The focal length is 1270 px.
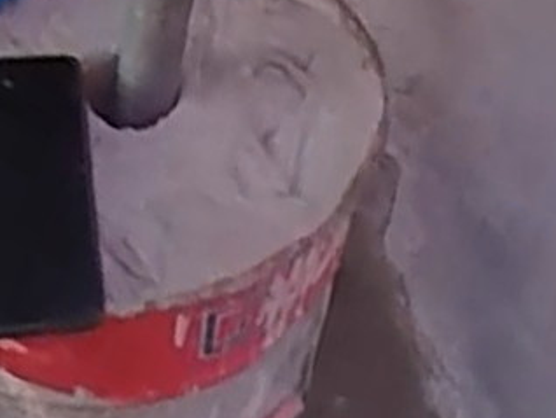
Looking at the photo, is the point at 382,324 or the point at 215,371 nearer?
the point at 215,371

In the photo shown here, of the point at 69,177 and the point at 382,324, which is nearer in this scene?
the point at 69,177

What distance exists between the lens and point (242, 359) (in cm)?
71.1

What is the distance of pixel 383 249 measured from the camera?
0.975 metres

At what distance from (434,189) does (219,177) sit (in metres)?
0.342

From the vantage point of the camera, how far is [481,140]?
973 mm

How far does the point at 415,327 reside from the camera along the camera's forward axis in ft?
3.041

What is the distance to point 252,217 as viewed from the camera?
0.656 m

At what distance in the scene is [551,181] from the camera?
95.8 cm

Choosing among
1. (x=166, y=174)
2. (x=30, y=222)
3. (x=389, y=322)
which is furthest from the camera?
(x=389, y=322)

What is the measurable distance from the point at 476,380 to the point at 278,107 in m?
0.313

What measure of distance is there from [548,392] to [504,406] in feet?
0.115

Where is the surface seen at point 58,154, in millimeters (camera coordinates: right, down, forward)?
(-109, -27, 643)

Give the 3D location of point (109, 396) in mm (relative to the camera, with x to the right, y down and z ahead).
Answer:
(-89, 99, 689)

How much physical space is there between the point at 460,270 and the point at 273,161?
0.314 metres

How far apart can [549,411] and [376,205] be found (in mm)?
207

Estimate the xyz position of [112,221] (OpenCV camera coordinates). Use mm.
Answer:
(-82, 6, 642)

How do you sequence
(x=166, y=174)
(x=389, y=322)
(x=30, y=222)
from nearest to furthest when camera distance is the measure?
(x=30, y=222)
(x=166, y=174)
(x=389, y=322)

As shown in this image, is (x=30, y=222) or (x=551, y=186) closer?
(x=30, y=222)

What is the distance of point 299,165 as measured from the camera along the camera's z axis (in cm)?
67.9

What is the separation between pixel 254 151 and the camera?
0.687 meters

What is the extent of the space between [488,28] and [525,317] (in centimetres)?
26.3

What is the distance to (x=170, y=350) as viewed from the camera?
659mm
